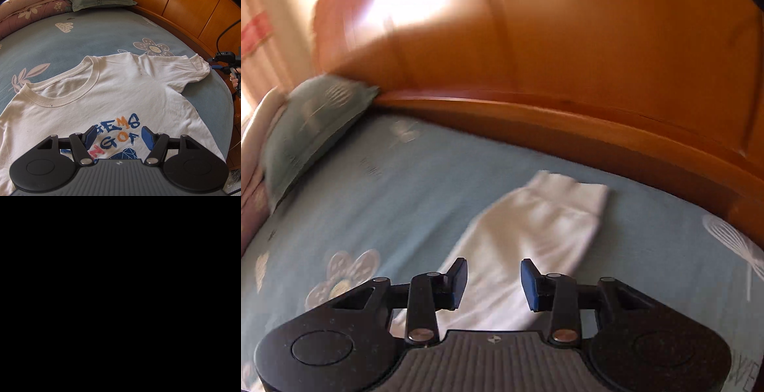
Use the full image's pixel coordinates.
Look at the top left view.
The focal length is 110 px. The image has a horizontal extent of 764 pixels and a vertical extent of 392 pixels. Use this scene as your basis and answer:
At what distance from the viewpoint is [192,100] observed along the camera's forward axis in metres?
0.259

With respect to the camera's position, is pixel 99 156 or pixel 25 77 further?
pixel 25 77

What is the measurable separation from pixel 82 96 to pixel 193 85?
313 mm

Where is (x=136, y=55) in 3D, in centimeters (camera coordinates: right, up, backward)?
(4.8, 13.2, -29.7)

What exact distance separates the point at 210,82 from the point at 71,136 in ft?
1.600

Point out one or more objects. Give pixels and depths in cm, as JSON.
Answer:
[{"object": "bed", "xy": [90, 34], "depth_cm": 32.3}, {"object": "shirt", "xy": [105, 96], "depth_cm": 20.7}]

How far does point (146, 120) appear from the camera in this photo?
0.657 ft

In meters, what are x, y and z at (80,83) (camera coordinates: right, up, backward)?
(-0.077, 0.037, -0.210)

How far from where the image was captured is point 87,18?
40.3 cm

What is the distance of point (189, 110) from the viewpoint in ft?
0.734

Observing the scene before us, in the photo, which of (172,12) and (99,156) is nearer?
(99,156)

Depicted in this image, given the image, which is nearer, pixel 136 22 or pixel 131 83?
pixel 131 83

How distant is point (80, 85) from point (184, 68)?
33.2 cm

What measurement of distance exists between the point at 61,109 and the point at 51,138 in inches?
4.15

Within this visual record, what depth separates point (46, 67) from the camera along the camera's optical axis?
0.217 meters

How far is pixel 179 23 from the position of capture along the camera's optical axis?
0.463 m

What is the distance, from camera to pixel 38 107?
167mm

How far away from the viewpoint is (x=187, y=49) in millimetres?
450
